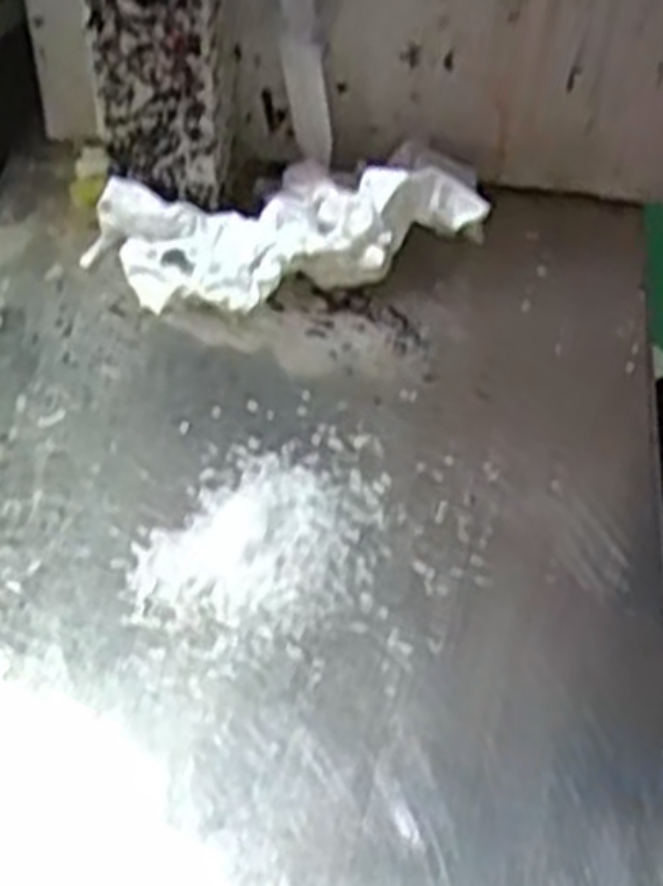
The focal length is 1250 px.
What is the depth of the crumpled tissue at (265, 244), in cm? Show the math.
Endpoints: (86, 252), (478, 228)
Physical size ~ 13.1 cm
Size in the image = sqrt((478 - 86)**2 + (252 - 228)**2) = 393 px
Distance from the camera = focal length * physical size / size in the image = 1250 * 13.1 / 393 = 41.7 cm
